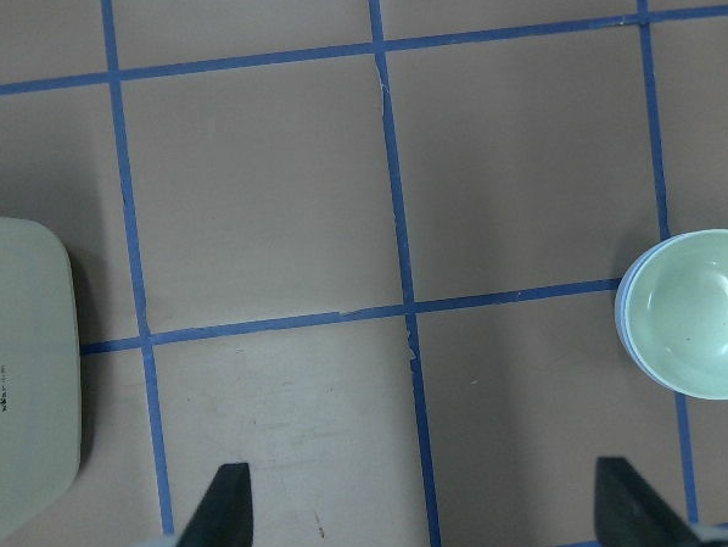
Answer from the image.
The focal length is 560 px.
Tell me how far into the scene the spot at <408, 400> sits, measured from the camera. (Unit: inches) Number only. 20
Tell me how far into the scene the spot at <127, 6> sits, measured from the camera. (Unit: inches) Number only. 20
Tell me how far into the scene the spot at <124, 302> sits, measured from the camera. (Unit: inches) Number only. 20
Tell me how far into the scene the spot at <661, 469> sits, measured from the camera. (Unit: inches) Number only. 20
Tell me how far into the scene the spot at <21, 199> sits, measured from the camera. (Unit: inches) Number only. 20
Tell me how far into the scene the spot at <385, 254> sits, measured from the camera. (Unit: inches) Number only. 20
